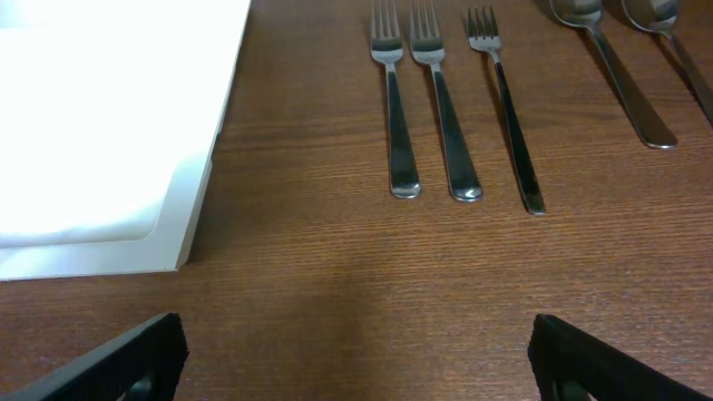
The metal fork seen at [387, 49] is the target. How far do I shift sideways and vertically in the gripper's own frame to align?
right 2.6 centimetres, then up 6.0 centimetres
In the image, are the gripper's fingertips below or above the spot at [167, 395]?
above
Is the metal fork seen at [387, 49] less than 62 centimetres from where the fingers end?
yes
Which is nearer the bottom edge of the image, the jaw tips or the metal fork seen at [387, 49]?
the jaw tips
